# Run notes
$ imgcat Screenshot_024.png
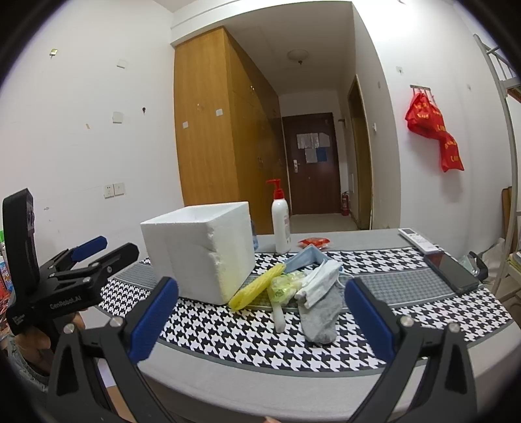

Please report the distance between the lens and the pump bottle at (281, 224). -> 20.2in
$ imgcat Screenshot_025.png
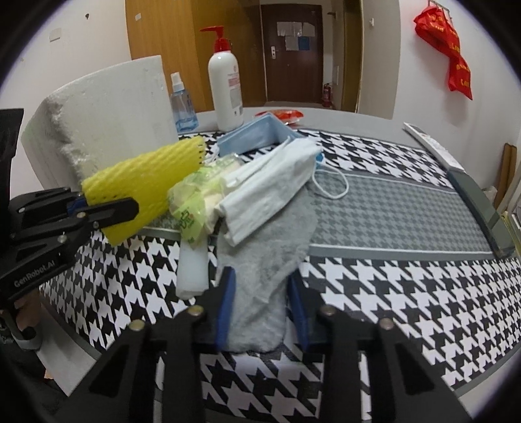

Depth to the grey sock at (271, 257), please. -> 5.1in
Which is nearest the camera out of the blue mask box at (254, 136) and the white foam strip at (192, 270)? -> The white foam strip
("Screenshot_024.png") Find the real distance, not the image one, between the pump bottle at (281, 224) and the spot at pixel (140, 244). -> 48.0in
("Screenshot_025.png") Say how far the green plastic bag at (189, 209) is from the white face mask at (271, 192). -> 2.4in
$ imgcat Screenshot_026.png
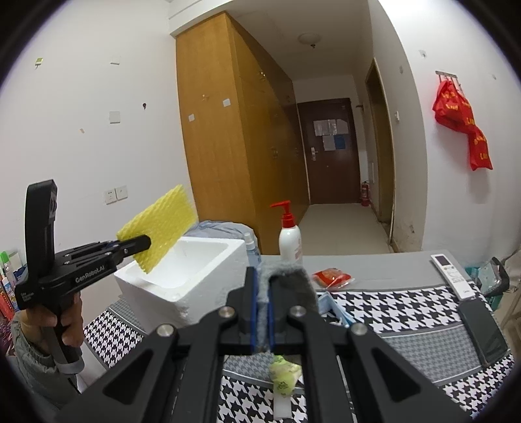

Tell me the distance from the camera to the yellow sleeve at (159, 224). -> 9.1in
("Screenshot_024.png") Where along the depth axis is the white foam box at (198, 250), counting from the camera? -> 12.5in
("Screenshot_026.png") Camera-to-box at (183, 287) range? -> 8.6in
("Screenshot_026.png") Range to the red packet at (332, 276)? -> 16.0in
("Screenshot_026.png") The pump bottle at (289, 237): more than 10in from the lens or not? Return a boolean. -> True
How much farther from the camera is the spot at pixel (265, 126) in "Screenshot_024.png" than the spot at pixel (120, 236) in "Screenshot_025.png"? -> 91.7in
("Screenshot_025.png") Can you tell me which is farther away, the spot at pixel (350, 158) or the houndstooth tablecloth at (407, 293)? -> The spot at pixel (350, 158)
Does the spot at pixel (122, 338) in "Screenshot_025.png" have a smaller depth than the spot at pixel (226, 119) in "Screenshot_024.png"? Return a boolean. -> True
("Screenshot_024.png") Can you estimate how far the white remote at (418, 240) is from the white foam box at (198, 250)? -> 21.4in
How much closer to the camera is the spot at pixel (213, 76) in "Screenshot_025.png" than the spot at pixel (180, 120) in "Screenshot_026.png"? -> 49.4in
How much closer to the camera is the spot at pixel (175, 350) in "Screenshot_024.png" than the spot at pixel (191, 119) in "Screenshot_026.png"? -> 48.7in
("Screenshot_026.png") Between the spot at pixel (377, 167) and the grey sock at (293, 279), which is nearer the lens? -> The grey sock at (293, 279)
